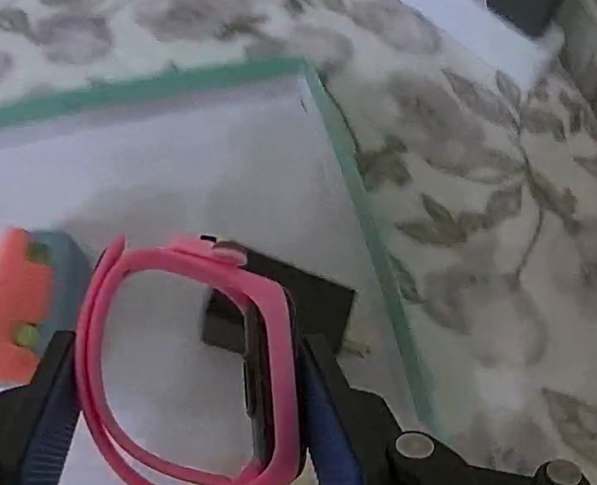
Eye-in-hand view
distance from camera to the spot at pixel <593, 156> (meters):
0.294
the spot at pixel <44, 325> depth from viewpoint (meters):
0.190
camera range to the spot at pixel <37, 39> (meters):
0.293
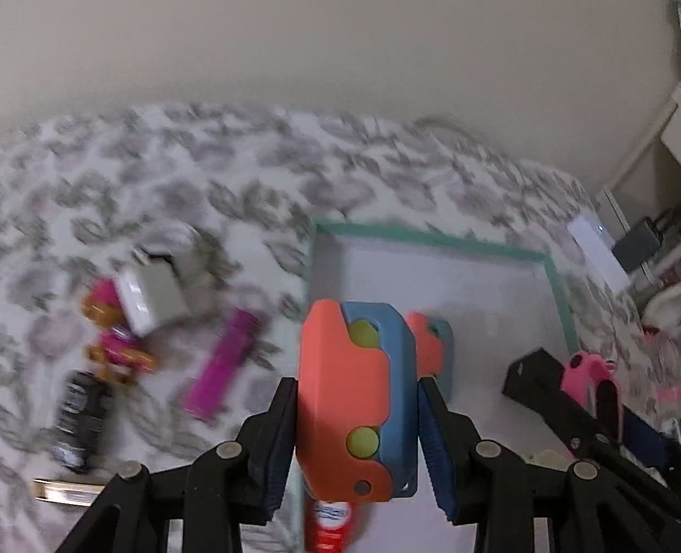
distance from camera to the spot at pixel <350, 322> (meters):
0.116
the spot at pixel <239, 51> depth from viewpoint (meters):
0.362
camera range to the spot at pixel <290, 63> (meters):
0.382
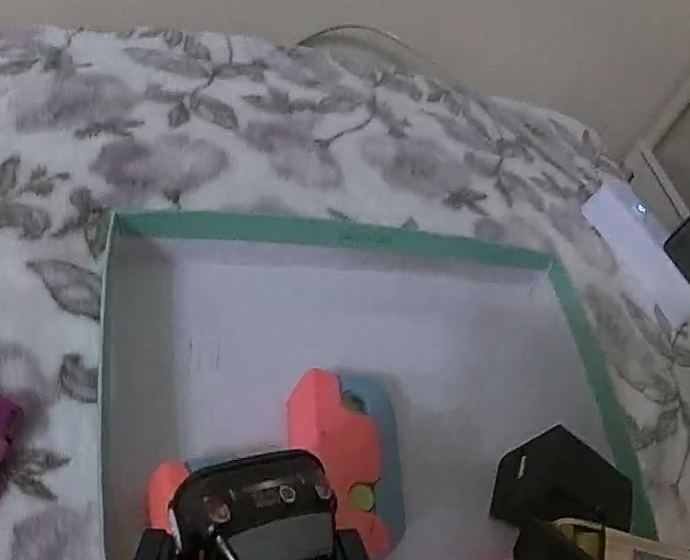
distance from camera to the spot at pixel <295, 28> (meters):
0.438
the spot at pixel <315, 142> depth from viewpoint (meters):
0.338
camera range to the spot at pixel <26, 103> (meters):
0.287
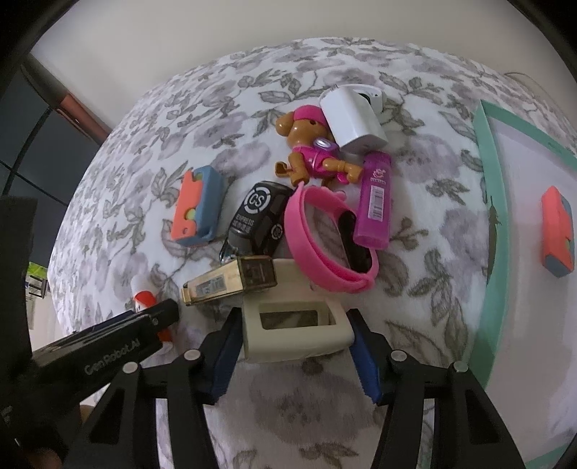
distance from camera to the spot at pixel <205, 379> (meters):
0.066
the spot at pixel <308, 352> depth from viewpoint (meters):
0.094
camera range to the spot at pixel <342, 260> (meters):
0.136
